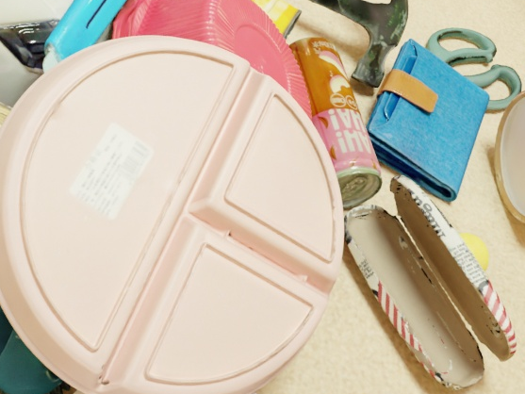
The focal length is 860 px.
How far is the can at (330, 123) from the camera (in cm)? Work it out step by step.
Opposite edges: (307, 37), (366, 201)
True span ≈ 14.7 cm
Apparent span = sqrt((366 - 307)^2 + (201 - 37)^2) = 174 px
Distance = focal length * true span / apparent span = 860 * 14.7 / 174 = 72.7 cm
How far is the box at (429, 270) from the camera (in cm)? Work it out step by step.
Opposite edges: (363, 205), (479, 380)
True span ≈ 16.1 cm
Apparent span = sqrt((479 - 363)^2 + (380 - 205)^2) = 210 px
Distance = focal length * true span / apparent span = 860 * 16.1 / 210 = 65.9 cm
